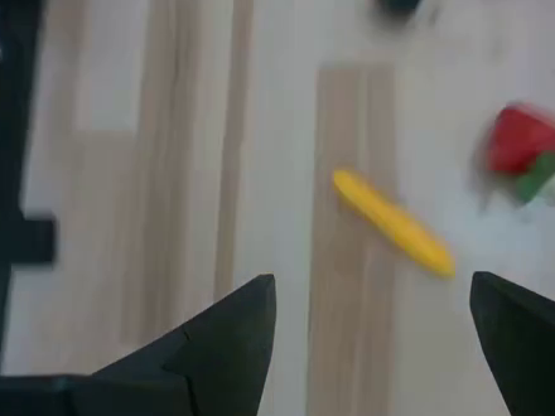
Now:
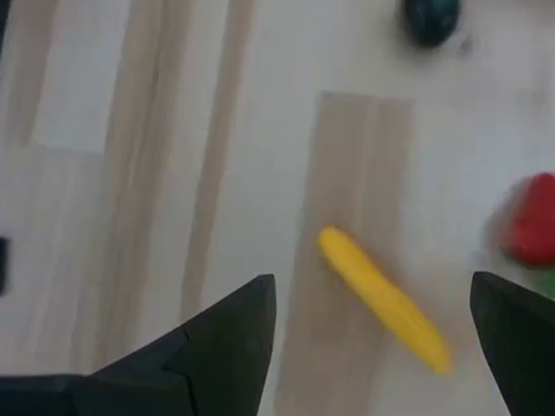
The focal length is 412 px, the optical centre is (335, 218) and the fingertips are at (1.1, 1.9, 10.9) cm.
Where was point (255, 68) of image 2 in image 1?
[260, 52]
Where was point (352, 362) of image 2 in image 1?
[371, 281]
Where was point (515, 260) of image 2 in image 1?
[496, 172]
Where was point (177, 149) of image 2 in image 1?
[201, 123]
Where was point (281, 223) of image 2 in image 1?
[298, 171]
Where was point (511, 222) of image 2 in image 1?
[489, 142]
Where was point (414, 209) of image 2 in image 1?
[408, 145]
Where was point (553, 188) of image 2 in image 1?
[518, 110]
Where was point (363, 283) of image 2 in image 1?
[373, 209]
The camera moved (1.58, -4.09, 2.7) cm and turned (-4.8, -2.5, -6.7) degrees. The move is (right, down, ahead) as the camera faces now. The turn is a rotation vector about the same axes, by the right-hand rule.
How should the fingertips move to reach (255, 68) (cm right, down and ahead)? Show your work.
Same point in image 1: (260, 52)
Lens distortion: small
With the camera's turn undone = (260, 52) rotated by (4.8, 2.5, 6.7) degrees = (298, 5)
Parallax in y = 5 - 68 = -63 px
Pixels from centre = 5 - 218 = -213 px
Depth = (focal length * move down - pixels from centre * move ahead) / parallax = (412 * (-4.09) - (-213) * 2.7) / (-63) = (-1685.08 - (-575.1)) / (-63) = -1109.98 / (-63) = 17.6 cm
Right of the camera = (x - centre x) * depth / focal length = (255 - 335) * 17.6 / 412 = -3.4 cm
Down from the camera = (y - centre y) * depth / focal length = (68 - 218) * 17.6 / 412 = -6.4 cm
Offset = (right, down, depth) - fingertips = (-3.4, -6.4, 17.6) - (1.1, 1.9, 10.9) = (-4.5, -8.3, 6.7) cm
Is that point where the fingertips would close? no
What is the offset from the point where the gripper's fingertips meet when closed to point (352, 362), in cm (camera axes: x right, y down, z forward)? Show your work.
Same point in image 1: (371, 281)
Lens distortion: small
With the camera's turn undone = (371, 281) rotated by (4.8, 2.5, 6.7) degrees = (383, 251)
Parallax in y = 251 - 362 = -111 px
Pixels from centre = 251 - 218 = 33 px
Depth = (focal length * move down - pixels from centre * move ahead) / parallax = (412 * (-4.09) - 33 * 2.7) / (-111) = (-1685.08 - 89.1) / (-111) = -1774.18 / (-111) = 16.0 cm
Right of the camera = (x - centre x) * depth / focal length = (352 - 335) * 16.0 / 412 = 0.7 cm
Down from the camera = (y - centre y) * depth / focal length = (362 - 218) * 16.0 / 412 = 5.6 cm
Offset = (right, down, depth) - fingertips = (0.7, 5.6, 16.0) - (1.1, 1.9, 10.9) = (-0.4, 3.7, 5.1) cm
Is that point where the fingertips would close? no
